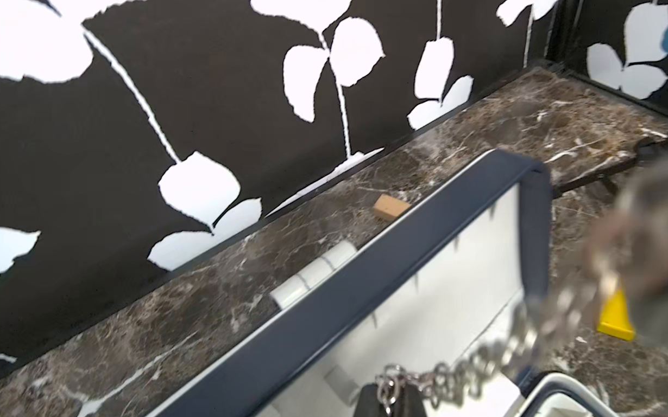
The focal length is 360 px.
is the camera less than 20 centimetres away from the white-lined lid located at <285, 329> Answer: Yes.
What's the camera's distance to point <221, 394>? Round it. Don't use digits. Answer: Twelve centimetres.
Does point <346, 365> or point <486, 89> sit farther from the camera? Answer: Point <486, 89>.
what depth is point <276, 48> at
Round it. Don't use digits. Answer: Thirty-nine centimetres.
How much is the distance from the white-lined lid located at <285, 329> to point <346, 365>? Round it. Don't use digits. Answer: Four centimetres.
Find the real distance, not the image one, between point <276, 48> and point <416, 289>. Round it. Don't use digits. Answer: Thirty-one centimetres.
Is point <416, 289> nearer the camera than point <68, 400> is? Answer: Yes.
